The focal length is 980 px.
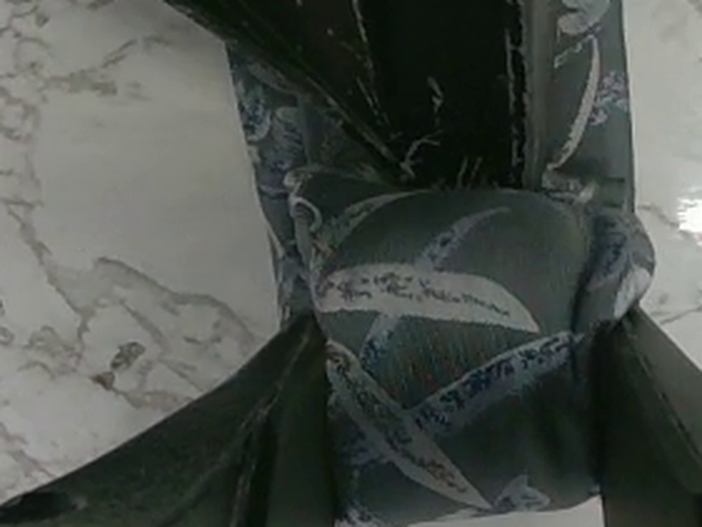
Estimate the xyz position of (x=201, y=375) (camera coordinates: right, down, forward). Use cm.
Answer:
(-2.8, 2.2, 19.8)

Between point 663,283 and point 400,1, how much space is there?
80mm

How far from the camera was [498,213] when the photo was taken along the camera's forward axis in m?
0.13

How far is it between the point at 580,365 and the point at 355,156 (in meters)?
0.05

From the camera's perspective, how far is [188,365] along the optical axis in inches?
7.81

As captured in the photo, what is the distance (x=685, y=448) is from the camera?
0.286 feet

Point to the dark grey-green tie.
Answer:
(455, 318)

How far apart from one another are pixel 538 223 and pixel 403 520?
1.80 inches

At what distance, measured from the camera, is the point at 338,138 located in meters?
0.16

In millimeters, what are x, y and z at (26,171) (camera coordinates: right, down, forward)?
(-61, -18, 194)

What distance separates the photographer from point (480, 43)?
126 mm

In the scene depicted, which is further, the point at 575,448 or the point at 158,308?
the point at 158,308

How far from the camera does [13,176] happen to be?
0.20m

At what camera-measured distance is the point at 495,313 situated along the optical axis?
0.12 metres

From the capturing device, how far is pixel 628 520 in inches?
4.17

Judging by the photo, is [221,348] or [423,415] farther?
[221,348]

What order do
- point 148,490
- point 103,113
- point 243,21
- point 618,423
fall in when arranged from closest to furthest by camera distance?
1. point 148,490
2. point 618,423
3. point 243,21
4. point 103,113
